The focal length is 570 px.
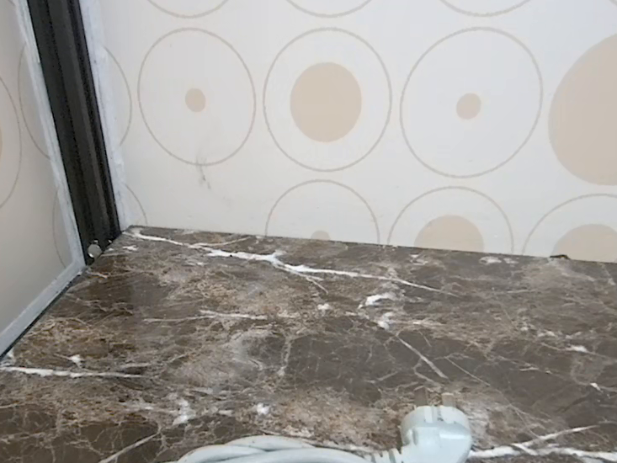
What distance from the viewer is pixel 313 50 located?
1.538 feet

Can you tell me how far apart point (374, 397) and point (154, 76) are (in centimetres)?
32.4

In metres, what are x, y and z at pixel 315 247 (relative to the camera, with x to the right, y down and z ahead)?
(0.004, 0.015, 0.467)

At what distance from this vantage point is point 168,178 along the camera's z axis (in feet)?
1.723

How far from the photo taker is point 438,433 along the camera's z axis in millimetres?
254

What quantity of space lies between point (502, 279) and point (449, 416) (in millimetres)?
191

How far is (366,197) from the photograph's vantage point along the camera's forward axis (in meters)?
0.504

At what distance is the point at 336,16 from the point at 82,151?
0.778ft

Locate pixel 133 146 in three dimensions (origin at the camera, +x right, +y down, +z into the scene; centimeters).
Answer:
(-16.1, -7.0, 52.0)

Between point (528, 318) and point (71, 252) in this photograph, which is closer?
point (528, 318)

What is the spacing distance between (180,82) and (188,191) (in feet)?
0.294

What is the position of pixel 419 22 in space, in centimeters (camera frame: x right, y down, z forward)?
(8.0, -14.1, 45.0)

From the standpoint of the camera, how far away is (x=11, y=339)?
43.2 cm

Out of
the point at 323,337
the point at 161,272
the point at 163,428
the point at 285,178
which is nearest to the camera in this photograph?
the point at 163,428

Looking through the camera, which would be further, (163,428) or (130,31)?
(130,31)

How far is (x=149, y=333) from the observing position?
0.359 metres

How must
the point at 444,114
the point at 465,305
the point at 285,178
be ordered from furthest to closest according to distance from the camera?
1. the point at 285,178
2. the point at 444,114
3. the point at 465,305

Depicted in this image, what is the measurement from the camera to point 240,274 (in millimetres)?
430

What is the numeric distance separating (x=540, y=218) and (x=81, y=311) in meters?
0.371

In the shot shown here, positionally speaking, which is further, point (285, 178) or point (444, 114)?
point (285, 178)

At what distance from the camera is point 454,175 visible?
487 millimetres

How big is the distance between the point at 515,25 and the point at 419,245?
0.171 metres

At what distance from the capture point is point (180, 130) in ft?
1.662
